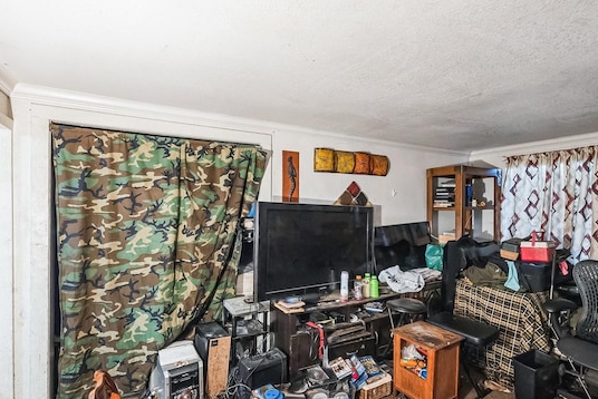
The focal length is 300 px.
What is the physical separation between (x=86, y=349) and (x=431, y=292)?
9.82ft

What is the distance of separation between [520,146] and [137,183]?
420 cm

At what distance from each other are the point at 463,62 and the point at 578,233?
2.77 m

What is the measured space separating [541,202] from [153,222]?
404 centimetres

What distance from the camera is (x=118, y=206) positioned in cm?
216

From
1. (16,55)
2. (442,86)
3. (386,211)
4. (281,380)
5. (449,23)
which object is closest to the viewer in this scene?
(449,23)

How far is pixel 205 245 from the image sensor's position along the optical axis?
2.44 m

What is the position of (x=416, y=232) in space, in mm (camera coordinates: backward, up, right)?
(-3650, -395, 1398)

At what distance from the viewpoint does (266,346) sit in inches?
103

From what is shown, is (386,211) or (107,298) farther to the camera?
(386,211)

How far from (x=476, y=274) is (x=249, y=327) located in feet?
7.11

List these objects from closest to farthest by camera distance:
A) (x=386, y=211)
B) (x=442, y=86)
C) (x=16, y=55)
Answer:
(x=16, y=55)
(x=442, y=86)
(x=386, y=211)

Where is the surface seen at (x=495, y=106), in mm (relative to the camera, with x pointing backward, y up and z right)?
(-2319, 697, 1471)

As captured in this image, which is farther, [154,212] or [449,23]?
[154,212]

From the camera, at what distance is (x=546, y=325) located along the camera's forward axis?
2.47 meters

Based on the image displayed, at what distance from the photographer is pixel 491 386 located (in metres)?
2.48

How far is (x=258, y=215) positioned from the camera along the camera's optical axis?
2.35 m

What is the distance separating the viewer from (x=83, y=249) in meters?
2.04

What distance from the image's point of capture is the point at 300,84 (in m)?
1.88

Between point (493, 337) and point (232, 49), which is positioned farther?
point (493, 337)

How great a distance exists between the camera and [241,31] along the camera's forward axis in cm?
129

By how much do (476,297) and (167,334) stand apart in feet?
8.73

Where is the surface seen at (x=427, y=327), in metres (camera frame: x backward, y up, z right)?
(-2.40, -1.01, 1.01)
